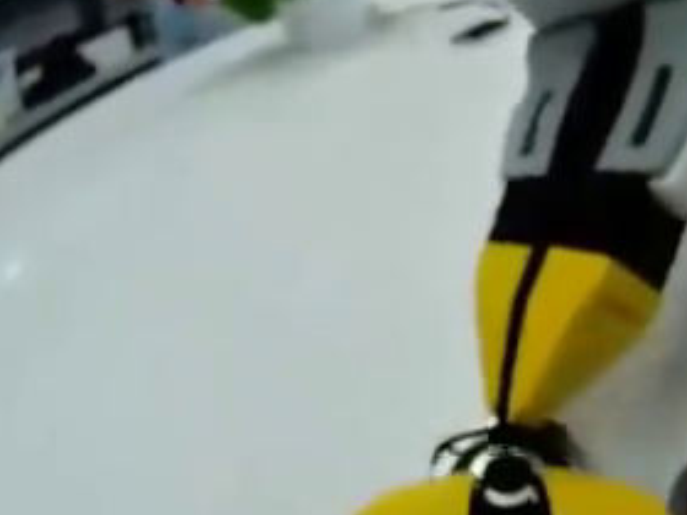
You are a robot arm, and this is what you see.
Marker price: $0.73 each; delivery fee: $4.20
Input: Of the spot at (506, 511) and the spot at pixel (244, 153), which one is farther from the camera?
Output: the spot at pixel (244, 153)
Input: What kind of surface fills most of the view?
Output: It is a smooth, white, tabletop-like surface.
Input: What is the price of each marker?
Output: Each marker costs $0.73.
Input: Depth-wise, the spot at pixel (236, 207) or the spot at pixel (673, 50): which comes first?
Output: the spot at pixel (673, 50)
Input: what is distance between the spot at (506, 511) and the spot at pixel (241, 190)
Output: about 30.8 centimeters
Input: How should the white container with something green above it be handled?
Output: Hold it steady by its sides and keep it upright so the green part isn't disturbed.
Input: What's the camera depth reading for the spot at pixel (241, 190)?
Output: about 37.7 centimeters
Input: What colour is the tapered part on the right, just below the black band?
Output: Yellow
